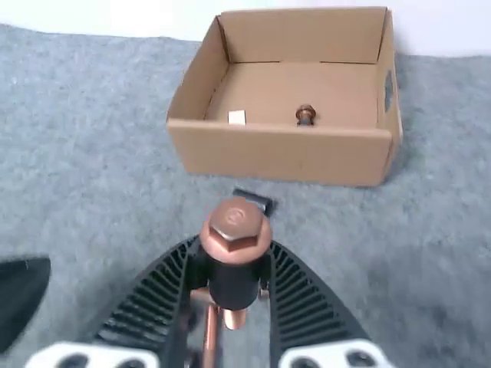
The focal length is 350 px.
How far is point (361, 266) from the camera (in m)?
0.272
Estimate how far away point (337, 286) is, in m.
0.266
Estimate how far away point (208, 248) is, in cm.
11.1
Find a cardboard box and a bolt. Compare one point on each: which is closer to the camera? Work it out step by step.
Cardboard box: at (263, 63), depth ≈ 43.4 cm
Bolt: at (305, 114), depth ≈ 35.4 cm
Comparison: 35.4 < 43.4
Answer: bolt
